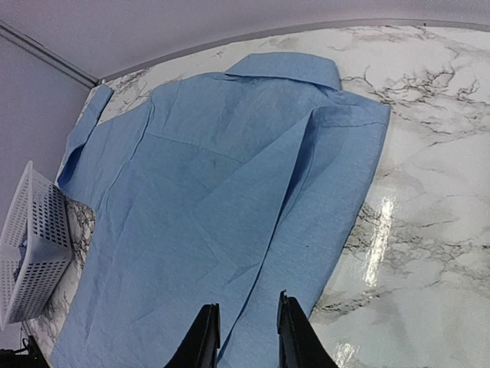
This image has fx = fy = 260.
1. Is the robot's tool lined up with the blue cloth seen at (225,188), allowing 0.016 meters of error? True or false?
False.
